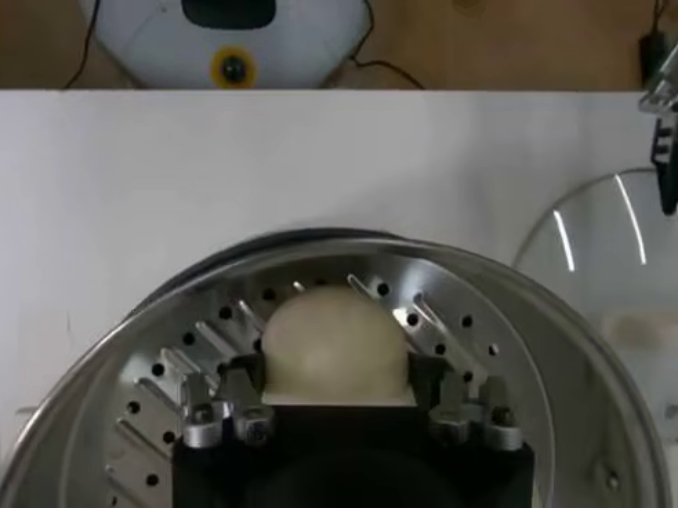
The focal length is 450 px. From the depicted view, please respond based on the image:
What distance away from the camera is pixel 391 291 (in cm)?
25.3

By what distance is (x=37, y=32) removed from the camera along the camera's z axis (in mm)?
966

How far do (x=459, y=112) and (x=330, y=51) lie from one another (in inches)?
22.52

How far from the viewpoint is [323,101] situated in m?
0.38

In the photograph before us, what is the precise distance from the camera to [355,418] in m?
0.15

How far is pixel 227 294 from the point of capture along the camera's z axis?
229mm

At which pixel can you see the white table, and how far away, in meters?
(49, 207), 0.341 meters

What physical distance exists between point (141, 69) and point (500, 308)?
0.83m

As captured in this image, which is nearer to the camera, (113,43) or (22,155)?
(22,155)

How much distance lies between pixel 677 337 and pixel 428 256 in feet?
1.05

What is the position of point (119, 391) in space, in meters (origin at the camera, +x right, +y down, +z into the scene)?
(-0.112, 0.070, 0.223)

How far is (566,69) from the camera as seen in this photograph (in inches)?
48.17

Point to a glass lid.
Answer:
(648, 298)

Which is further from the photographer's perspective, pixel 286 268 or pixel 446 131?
pixel 446 131

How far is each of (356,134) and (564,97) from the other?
203mm

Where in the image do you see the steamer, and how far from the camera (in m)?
(517, 345), 0.266 m

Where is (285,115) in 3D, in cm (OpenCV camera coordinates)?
(-4.5, -11.6, 37.5)

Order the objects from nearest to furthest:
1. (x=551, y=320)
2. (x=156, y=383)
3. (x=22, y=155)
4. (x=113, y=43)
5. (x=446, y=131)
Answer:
(x=551, y=320), (x=156, y=383), (x=22, y=155), (x=446, y=131), (x=113, y=43)

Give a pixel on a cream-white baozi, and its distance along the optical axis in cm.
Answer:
[333, 348], 21.5 cm

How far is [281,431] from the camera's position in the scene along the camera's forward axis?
0.15m

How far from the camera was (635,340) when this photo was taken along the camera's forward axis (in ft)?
1.34
